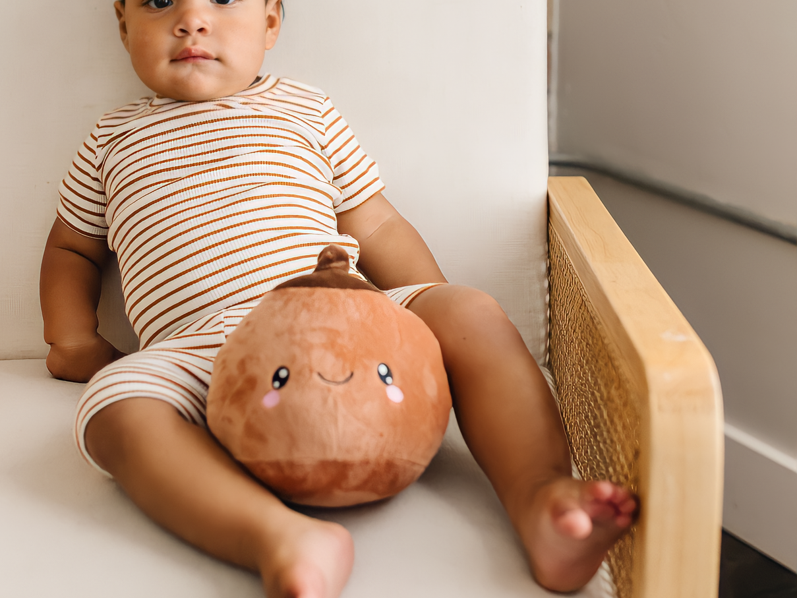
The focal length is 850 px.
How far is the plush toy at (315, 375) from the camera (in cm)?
61.7
